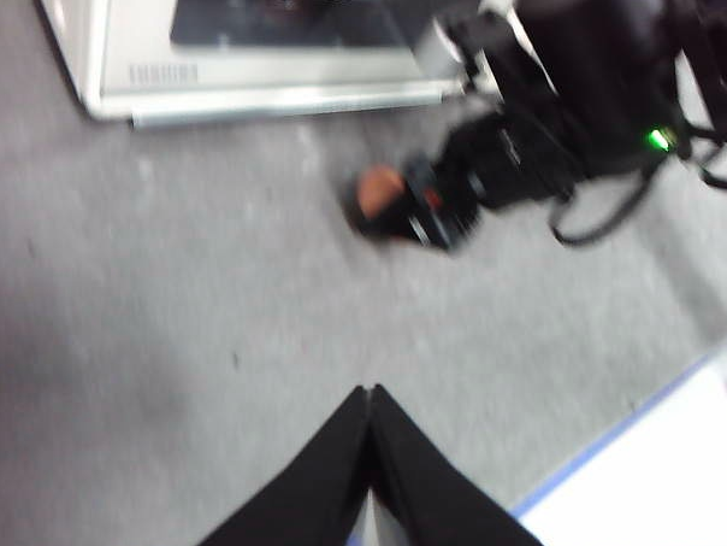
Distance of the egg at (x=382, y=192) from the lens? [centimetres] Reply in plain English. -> Looking through the camera, the egg at (x=382, y=192) is about 37.8 cm away.
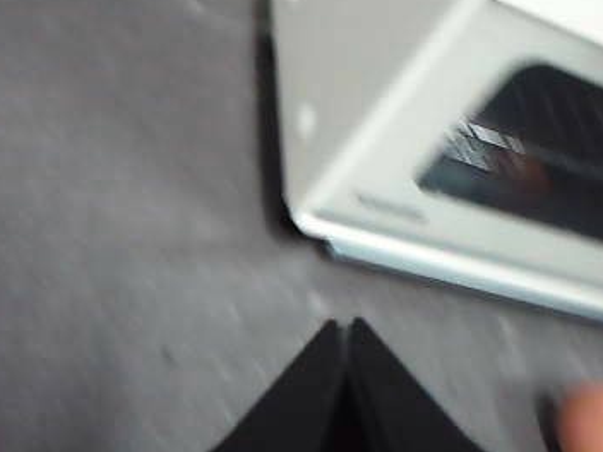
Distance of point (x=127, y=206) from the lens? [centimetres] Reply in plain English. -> Looking through the camera, point (x=127, y=206) is about 37.0 cm away.
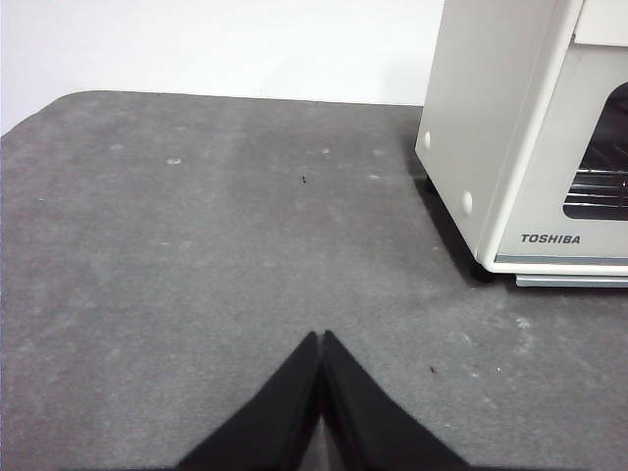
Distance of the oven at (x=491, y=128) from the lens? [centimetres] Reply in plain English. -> Looking through the camera, the oven at (x=491, y=128) is about 29.6 cm away.
